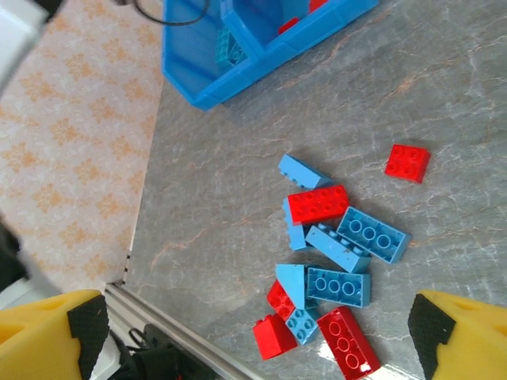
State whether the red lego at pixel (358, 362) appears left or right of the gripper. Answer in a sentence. The red lego at pixel (358, 362) is positioned to the gripper's right.
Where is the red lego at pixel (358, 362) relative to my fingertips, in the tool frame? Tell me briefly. Shift 3.8 in right, 8.1 in down and 4.8 in forward.
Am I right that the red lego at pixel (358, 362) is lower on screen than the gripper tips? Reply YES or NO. YES.
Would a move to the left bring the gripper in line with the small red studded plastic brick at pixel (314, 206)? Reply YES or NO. NO.
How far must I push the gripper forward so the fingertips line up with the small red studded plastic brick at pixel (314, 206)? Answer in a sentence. Projected onto the approach axis, the distance from the fingertips to the small red studded plastic brick at pixel (314, 206) comes to 8.9 in.
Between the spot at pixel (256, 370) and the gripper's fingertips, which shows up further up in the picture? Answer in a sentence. The gripper's fingertips are further up in the picture.
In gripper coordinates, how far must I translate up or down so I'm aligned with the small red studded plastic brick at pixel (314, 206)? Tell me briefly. It's 3.7 in down.
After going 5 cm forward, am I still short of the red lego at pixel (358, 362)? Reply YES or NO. YES.
